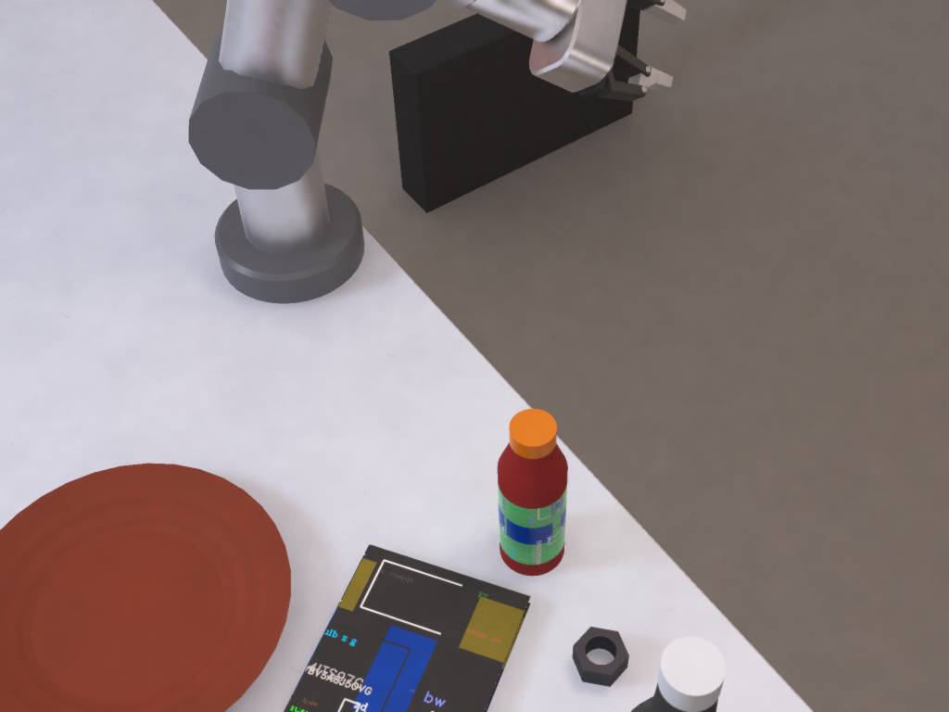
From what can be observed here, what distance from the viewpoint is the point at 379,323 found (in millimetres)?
1045

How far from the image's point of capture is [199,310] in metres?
1.06

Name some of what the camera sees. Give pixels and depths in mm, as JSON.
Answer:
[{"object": "bottle", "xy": [532, 495], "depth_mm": 810}, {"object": "nut", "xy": [604, 642], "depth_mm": 840}]

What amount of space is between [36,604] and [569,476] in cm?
38.8

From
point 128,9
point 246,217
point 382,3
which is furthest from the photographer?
point 128,9

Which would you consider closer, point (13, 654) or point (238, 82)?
point (13, 654)

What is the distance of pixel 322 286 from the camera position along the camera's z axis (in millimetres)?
1054

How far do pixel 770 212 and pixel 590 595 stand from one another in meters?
1.39

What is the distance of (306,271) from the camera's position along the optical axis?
3.406 ft

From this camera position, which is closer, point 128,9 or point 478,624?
point 478,624

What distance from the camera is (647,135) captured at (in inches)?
89.42

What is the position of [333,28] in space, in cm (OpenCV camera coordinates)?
(-28.1, -65.1, 251.5)

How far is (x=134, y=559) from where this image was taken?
89.9 centimetres

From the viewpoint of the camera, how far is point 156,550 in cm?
90.3

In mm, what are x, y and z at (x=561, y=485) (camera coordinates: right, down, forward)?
(56, 83, 816)

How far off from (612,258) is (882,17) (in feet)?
2.85

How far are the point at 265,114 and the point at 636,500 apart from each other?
99.8cm

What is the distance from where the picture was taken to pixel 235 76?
91.6 cm
